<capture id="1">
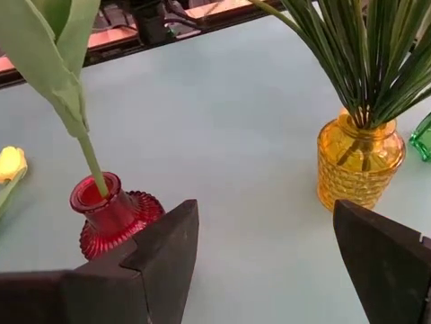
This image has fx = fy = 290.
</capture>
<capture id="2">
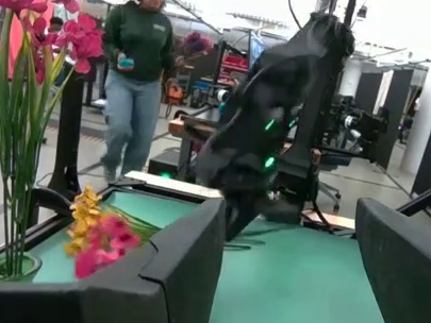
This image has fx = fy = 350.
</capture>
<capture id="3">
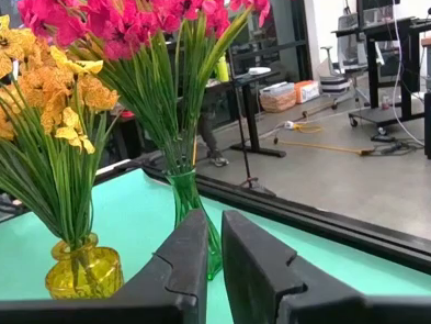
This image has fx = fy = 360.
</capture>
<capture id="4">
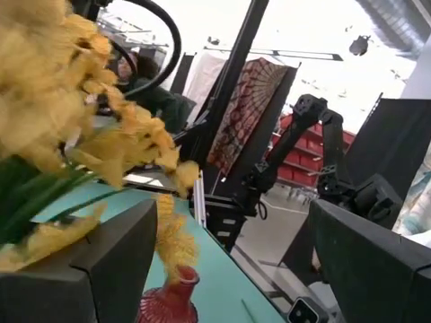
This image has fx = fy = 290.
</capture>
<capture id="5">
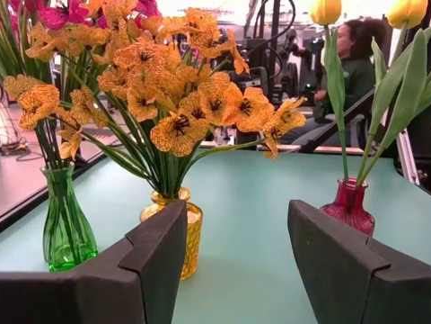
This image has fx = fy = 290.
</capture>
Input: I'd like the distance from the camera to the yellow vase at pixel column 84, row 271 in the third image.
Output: 31.8 centimetres
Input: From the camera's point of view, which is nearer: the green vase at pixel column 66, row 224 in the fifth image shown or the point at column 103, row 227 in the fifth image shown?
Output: The green vase at pixel column 66, row 224 in the fifth image shown
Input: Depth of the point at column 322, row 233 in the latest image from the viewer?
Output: 7.9 centimetres
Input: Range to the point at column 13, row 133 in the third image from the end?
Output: 28.8 centimetres
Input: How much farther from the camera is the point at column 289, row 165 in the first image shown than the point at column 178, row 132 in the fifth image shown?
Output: 14.6 centimetres
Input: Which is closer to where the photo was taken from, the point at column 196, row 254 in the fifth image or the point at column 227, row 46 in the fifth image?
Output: The point at column 227, row 46 in the fifth image
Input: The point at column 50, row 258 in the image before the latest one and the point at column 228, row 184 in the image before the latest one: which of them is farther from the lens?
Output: The point at column 228, row 184 in the image before the latest one
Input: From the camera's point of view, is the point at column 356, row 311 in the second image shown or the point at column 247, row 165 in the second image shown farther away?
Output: The point at column 356, row 311 in the second image shown
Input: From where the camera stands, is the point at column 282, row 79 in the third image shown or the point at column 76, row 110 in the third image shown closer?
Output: The point at column 76, row 110 in the third image shown
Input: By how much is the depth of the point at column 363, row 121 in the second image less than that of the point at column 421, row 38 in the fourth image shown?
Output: 164.4 centimetres
